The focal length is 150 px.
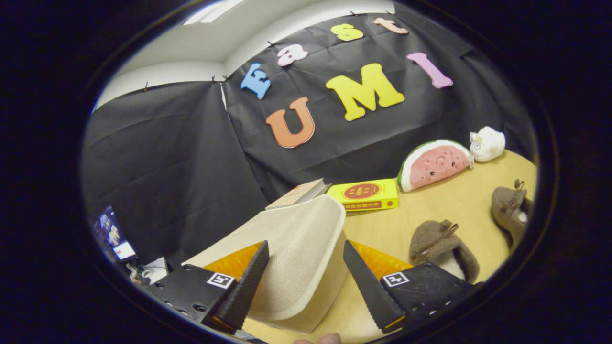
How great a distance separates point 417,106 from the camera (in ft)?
1.871

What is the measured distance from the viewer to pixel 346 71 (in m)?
0.656

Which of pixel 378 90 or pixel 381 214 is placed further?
pixel 378 90

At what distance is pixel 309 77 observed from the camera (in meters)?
0.751

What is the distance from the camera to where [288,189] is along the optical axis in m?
1.039

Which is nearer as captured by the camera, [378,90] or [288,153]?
[378,90]

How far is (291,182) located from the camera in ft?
3.269

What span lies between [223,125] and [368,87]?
3.378 ft

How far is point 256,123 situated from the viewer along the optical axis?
987 millimetres

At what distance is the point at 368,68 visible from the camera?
59.9 cm

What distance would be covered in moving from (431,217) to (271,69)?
126.2cm

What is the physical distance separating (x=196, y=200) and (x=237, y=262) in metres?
0.921

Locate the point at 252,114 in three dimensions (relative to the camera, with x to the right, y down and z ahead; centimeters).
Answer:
(-42.3, -50.1, 98.3)

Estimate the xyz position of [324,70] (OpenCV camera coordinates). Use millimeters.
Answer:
(82, -700, 702)

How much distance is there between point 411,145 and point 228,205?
3.770 ft

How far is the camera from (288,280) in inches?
3.91

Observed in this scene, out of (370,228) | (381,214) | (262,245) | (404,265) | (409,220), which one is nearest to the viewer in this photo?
(404,265)

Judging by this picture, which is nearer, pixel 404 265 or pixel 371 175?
pixel 404 265

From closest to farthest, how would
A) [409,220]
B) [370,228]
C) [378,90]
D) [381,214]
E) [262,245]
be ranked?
[262,245] < [409,220] < [370,228] < [381,214] < [378,90]

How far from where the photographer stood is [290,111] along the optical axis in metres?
0.872

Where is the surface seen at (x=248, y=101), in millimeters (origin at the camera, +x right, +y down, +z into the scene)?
(-463, -633, 964)

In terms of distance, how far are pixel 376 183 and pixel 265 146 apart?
30.06 inches

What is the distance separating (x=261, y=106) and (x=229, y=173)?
22.77 inches
